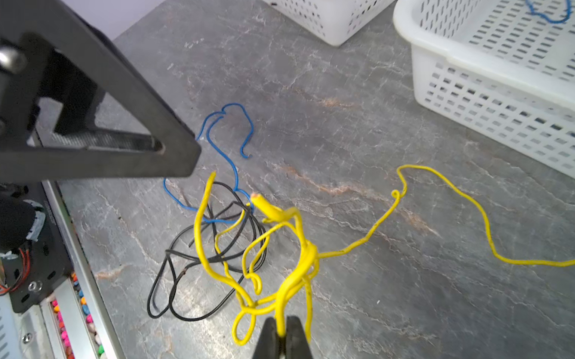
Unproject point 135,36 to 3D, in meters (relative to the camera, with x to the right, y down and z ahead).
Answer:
(-0.283, -0.248, 0.469)

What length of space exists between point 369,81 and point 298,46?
0.395ft

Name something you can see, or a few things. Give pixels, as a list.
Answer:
- yellow cable (305, 259)

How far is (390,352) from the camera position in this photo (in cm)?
20.7

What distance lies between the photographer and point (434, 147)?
274 millimetres

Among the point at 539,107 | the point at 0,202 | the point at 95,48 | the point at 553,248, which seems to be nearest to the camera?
the point at 95,48

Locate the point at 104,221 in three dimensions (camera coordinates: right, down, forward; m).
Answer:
(-0.233, 0.050, 0.312)

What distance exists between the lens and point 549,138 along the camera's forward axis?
0.691ft

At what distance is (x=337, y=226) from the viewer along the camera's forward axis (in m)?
0.257

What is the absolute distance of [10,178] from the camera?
8.1 centimetres

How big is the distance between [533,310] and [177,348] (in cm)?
31.0

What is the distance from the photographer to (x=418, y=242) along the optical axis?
0.781ft

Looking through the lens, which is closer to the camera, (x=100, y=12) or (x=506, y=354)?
(x=506, y=354)

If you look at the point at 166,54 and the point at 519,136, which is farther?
the point at 166,54

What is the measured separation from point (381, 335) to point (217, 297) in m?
0.155

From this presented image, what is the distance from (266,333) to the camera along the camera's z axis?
0.266 feet

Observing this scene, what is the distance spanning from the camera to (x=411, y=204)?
25.3 centimetres

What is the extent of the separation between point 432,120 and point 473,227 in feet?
0.378
